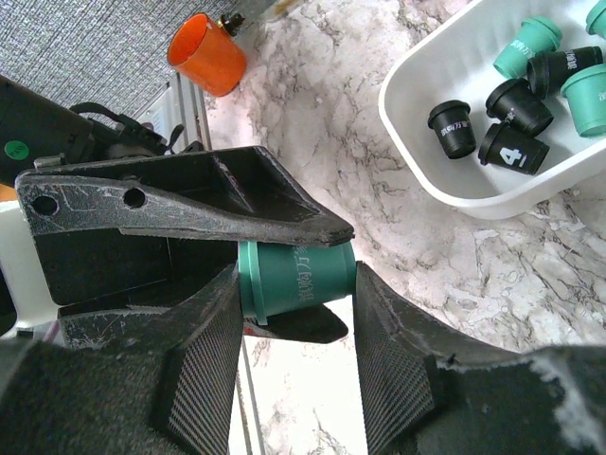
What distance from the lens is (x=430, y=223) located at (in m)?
0.326

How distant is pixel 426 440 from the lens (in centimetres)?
6.7

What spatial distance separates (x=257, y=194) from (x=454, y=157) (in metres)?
0.224

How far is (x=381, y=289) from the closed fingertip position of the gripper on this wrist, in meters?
0.047

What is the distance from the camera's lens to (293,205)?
0.147 metres

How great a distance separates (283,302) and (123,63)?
0.695 meters

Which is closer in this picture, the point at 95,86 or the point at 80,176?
the point at 80,176

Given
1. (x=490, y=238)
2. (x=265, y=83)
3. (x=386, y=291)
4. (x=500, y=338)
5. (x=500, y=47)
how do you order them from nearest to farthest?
(x=386, y=291), (x=500, y=338), (x=490, y=238), (x=500, y=47), (x=265, y=83)

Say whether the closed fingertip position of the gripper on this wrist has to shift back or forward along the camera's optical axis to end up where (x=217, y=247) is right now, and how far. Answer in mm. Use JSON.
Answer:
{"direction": "forward", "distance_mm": 41}

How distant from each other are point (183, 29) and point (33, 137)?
0.432 metres

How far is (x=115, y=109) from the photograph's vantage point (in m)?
0.732

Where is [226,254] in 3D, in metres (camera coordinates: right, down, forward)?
(-0.041, 0.013, 0.194)

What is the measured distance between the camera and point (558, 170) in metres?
0.223

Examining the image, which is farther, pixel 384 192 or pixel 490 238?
pixel 384 192

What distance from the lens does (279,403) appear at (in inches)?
14.01

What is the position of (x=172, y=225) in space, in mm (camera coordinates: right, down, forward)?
(-49, -2, 136)

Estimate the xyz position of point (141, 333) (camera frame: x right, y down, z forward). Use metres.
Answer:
(-0.035, 0.022, 0.080)

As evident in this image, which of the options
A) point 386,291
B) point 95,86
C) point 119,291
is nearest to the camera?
point 386,291

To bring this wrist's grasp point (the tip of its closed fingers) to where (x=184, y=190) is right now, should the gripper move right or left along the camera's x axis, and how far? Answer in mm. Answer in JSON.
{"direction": "left", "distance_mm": 48}

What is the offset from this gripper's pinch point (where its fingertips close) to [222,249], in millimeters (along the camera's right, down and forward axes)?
(-37, -8, 42)

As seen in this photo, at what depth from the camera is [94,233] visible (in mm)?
157

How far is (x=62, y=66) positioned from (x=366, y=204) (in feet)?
2.005

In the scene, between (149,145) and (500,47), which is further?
(500,47)

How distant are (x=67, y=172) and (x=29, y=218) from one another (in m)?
0.021

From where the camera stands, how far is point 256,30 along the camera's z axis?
1.915 feet

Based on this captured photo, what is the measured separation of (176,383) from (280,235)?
68mm

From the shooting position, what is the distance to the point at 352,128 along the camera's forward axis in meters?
0.408
